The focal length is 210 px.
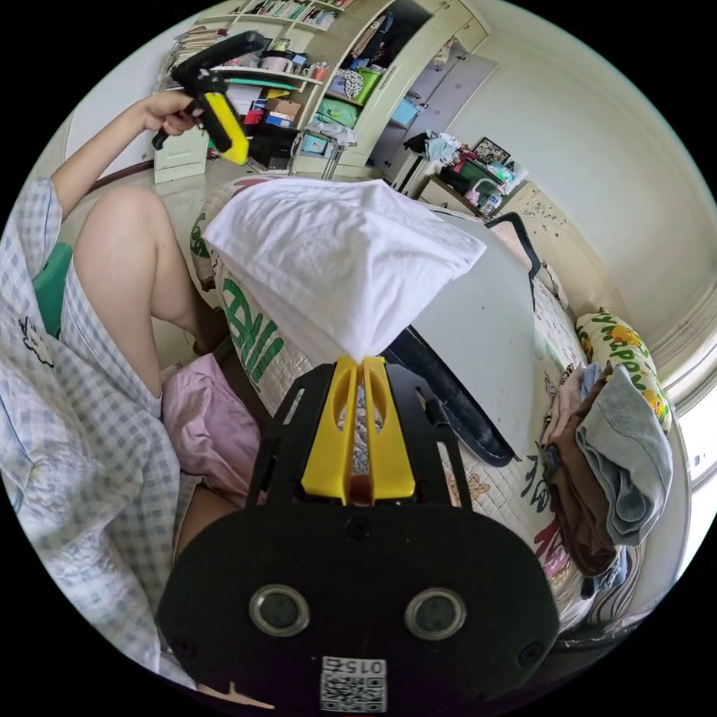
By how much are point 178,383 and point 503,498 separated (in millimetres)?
592

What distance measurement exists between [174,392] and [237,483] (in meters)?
0.225

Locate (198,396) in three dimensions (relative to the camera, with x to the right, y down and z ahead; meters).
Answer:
(-0.336, 0.078, 0.371)

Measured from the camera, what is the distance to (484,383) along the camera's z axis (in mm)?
233

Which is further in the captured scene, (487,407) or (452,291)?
(452,291)

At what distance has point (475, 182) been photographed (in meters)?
1.385

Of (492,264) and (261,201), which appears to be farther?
(492,264)

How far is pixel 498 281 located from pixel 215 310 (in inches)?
30.65

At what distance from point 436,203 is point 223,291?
2.112 meters

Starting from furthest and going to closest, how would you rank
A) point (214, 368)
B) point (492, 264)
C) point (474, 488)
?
point (492, 264)
point (214, 368)
point (474, 488)

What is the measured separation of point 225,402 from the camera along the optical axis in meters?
0.428

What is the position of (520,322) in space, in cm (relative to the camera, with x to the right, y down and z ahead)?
(37.5, -8.5, 41.0)

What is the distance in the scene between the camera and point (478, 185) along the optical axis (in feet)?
4.551

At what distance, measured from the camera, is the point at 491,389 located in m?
0.233

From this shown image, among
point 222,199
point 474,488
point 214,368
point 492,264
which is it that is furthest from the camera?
point 492,264

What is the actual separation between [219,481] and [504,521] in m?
0.470

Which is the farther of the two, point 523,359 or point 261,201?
point 523,359

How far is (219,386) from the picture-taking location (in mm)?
429

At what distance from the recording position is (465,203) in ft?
4.756

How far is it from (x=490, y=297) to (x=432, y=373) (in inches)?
11.90

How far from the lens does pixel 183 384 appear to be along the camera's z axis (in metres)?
0.361

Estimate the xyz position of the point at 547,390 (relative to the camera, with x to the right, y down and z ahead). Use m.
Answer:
(0.401, 0.067, 0.346)

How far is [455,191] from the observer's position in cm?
146.4
